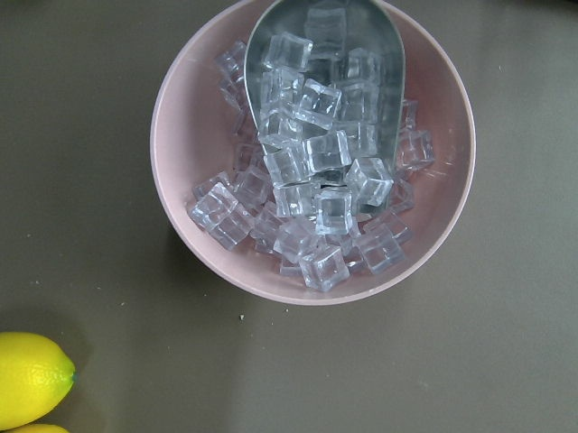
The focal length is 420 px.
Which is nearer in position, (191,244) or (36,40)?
(191,244)

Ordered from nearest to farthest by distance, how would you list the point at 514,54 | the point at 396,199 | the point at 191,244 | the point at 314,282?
the point at 191,244 → the point at 314,282 → the point at 396,199 → the point at 514,54

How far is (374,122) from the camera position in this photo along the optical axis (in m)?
0.269

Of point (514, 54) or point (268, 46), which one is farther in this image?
point (514, 54)

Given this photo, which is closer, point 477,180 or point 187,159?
point 187,159

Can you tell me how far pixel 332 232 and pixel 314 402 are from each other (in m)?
0.160

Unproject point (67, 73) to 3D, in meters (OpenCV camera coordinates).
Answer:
(-0.192, -0.122, 0.358)

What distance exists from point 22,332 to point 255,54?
271mm

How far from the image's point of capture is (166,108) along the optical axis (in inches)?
10.41

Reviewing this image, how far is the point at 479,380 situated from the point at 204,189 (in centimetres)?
26.8

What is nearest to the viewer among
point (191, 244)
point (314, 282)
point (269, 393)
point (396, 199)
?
point (191, 244)

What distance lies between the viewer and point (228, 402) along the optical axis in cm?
33.9

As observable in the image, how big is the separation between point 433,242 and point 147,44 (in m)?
0.287

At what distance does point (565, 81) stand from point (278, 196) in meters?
0.282

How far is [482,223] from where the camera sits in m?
0.351

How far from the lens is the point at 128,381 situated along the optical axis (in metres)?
0.340

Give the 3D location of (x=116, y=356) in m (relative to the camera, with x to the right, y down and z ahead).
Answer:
(-0.141, 0.116, 0.341)

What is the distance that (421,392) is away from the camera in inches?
13.40

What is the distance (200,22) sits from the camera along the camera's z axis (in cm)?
36.3

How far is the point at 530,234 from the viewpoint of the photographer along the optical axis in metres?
0.350

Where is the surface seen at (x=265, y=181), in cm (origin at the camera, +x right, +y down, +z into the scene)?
(-1.7, -2.3, 29.2)

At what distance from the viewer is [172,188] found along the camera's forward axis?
0.269 meters

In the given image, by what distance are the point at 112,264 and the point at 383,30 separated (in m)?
0.272
